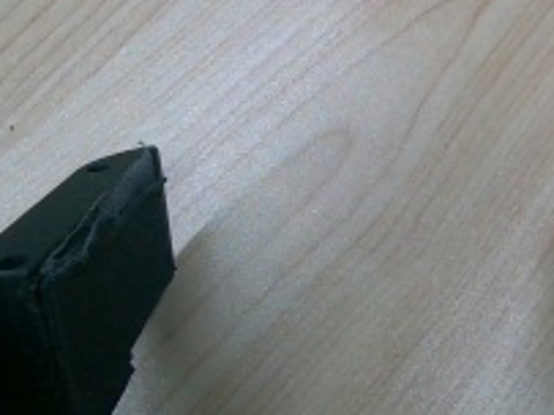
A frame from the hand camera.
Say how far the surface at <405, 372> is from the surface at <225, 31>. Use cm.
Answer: 7.6 centimeters
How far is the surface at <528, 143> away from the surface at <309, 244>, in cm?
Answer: 4.5 centimeters
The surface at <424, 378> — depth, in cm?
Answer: 9.2 centimeters
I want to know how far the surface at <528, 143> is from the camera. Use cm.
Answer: 10.6 centimeters
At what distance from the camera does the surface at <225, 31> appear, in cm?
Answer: 12.3 centimeters
